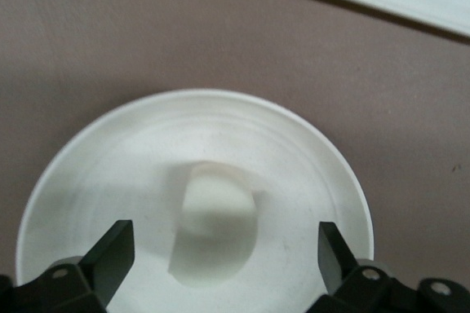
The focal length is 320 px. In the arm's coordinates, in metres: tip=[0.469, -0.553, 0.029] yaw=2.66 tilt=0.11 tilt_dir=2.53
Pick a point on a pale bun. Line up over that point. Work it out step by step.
Pale bun: pixel (215, 216)
Spot straight below the gripper: (224, 222)
Gap right in the image ≈ -0.005 m
Gap up in the image ≈ 0.004 m
Image right, in the arm's axes = (cos(yaw), sin(yaw)) = (cos(2.66), sin(2.66)) = (-0.886, 0.463)
Image up, in the arm's axes = (-sin(yaw), cos(yaw)) = (-0.463, -0.886)
Move = gap right × image right + gap up × image up = -0.005 × (-0.886, 0.463) + 0.004 × (-0.463, -0.886) = (0.003, -0.006) m
Target = tip + move = (0.469, -0.553) + (0.003, -0.006) = (0.472, -0.559) m
Length of the move = √(0.003² + (-0.006)²) = 0.007 m
Lined up already (within 0.02 m)? 0.007 < 0.02, so yes
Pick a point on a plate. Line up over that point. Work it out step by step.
Plate: pixel (187, 100)
Spot straight below the gripper: (224, 222)
Gap right in the image ≈ -0.018 m
Gap up in the image ≈ 0.073 m
Image right, in the arm's axes = (cos(yaw), sin(yaw)) = (cos(2.66), sin(2.66)) = (-0.886, 0.463)
Image up, in the arm's axes = (-sin(yaw), cos(yaw)) = (-0.463, -0.886)
Move = gap right × image right + gap up × image up = -0.018 × (-0.886, 0.463) + 0.073 × (-0.463, -0.886) = (-0.018, -0.073) m
Target = tip + move = (0.469, -0.553) + (-0.018, -0.073) = (0.451, -0.626) m
Length of the move = √((-0.018)² + (-0.073)²) = 0.075 m
Lined up already (within 0.02 m)? 0.075 ≥ 0.02, so no
